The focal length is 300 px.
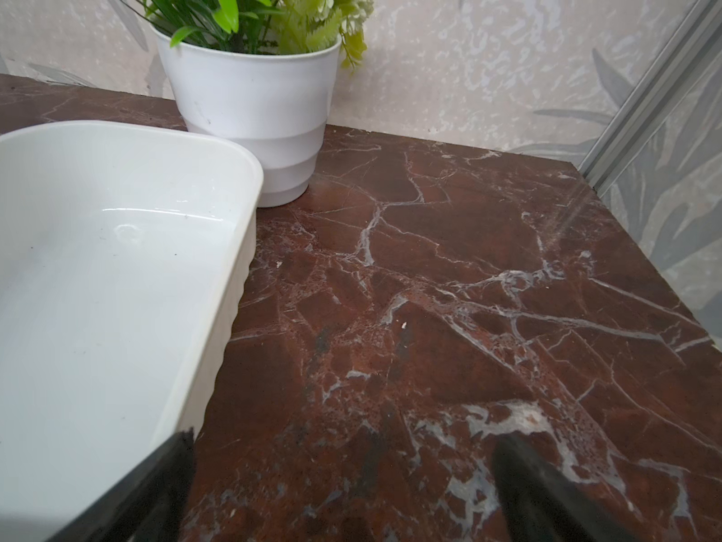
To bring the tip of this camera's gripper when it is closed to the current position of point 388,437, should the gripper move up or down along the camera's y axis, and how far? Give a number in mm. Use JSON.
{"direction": "down", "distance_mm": 33}

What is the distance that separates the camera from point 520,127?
42.2 cm

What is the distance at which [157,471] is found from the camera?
0.236 feet

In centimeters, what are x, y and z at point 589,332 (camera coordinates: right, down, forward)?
(16.9, 4.3, 24.1)

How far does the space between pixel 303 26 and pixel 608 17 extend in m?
0.345

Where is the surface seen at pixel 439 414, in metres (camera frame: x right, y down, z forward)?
(0.044, 0.077, 0.179)

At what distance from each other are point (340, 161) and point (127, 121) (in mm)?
244

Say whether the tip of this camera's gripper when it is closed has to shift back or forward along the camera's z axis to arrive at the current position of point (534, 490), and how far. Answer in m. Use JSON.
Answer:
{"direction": "back", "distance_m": 0.017}

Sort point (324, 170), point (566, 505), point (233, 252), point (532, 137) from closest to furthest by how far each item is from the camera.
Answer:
point (566, 505), point (233, 252), point (324, 170), point (532, 137)

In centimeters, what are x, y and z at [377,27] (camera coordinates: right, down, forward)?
(1.7, -26.1, 35.5)

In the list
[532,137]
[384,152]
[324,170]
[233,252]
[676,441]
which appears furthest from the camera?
[532,137]

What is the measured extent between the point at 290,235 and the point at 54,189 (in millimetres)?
163

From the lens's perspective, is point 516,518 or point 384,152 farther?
point 384,152

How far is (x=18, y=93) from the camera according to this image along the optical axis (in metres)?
0.328

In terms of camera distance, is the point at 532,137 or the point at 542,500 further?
the point at 532,137

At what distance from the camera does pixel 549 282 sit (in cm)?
26.9

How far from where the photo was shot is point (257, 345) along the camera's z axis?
0.602 feet

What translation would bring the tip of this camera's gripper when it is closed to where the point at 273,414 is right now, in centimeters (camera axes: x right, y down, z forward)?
(-3.9, 2.1, 6.7)

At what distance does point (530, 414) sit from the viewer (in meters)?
0.190

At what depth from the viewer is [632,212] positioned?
40.5cm

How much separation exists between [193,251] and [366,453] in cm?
17.3

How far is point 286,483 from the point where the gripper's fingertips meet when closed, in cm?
7.2

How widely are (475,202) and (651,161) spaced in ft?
0.784

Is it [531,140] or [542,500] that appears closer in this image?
[542,500]

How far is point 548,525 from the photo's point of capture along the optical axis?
0.241ft

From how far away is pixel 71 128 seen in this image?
0.190 metres

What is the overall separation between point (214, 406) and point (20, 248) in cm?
16.2
